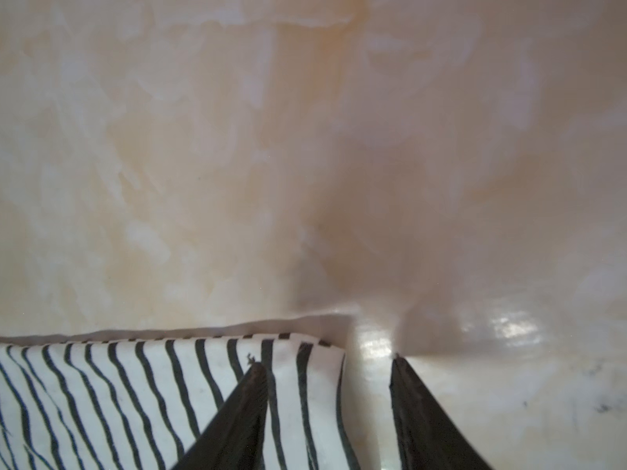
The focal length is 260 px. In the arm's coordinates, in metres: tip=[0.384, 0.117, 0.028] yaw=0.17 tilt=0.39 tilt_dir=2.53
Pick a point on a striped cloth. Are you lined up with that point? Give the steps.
Striped cloth: pixel (109, 404)
Where the gripper would land: (333, 353)
Error right in the image ≈ -0.138 m
Error up in the image ≈ -0.060 m
Image right, in the arm's axes = (cos(yaw), sin(yaw)) = (cos(0.17), sin(0.17)) = (0.986, 0.169)
Image up, in the arm's axes = (-sin(yaw), cos(yaw)) = (-0.169, 0.986)
Move = error right × image right + error up × image up = -0.138 × (0.986, 0.169) + (-0.060) × (-0.169, 0.986) = (-0.126, -0.082) m
Target = tip + move = (0.384, 0.117) + (-0.126, -0.082) = (0.258, 0.035) m
Length of the move = √((-0.126)² + (-0.082)²) = 0.150 m
Lined up (within 0.02 m)? 0.150 ≥ 0.02, so no
